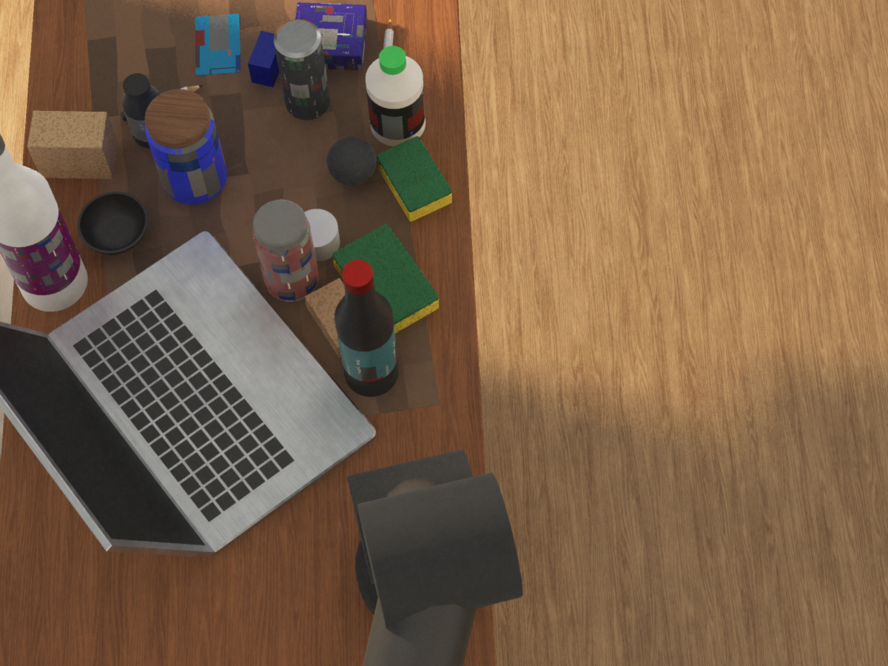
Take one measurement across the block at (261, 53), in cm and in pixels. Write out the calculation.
Actual span ≈ 5.9 cm
Edge pixels: (259, 35), (265, 85)
Span in the image = √((265 - 259)² + (85 - 35)²) = 50 px
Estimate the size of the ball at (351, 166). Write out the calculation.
Actual span ≈ 5.5 cm
Edge pixels: (351, 136), (351, 185)
Span in the image = 185 - 136 = 49 px
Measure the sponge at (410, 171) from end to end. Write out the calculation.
Actual span ≈ 8.9 cm
Edge pixels: (395, 146), (433, 210)
Span in the image = √((433 - 395)² + (210 - 146)²) = 74 px
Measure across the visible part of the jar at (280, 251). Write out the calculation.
Actual span ≈ 6.0 cm
Edge pixels: (258, 257), (313, 244)
Span in the image = √((313 - 258)² + (257 - 244)²) = 57 px
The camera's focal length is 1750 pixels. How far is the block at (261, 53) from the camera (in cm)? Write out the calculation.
Distance = focal length × actual span / span in the image = 1750 × 5.9 / 50 = 206.5 cm
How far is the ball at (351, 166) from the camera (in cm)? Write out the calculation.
Distance = focal length × actual span / span in the image = 1750 × 5.5 / 49 = 196.4 cm
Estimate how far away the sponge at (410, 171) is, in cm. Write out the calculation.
Distance = focal length × actual span / span in the image = 1750 × 8.9 / 74 = 210.5 cm
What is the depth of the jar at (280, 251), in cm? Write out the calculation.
Distance = focal length × actual span / span in the image = 1750 × 6.0 / 57 = 184.2 cm
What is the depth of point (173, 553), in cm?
174.6
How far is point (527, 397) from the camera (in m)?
2.808
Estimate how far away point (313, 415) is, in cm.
188.2
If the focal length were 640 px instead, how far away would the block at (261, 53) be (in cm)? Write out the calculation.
Distance = focal length × actual span / span in the image = 640 × 5.9 / 50 = 75.5 cm
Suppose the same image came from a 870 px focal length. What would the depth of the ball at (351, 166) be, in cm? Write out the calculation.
Distance = focal length × actual span / span in the image = 870 × 5.5 / 49 = 97.7 cm
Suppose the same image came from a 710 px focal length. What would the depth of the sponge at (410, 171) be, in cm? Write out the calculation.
Distance = focal length × actual span / span in the image = 710 × 8.9 / 74 = 85.4 cm
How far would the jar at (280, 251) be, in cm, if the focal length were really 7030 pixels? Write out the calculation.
Distance = focal length × actual span / span in the image = 7030 × 6.0 / 57 = 740.0 cm
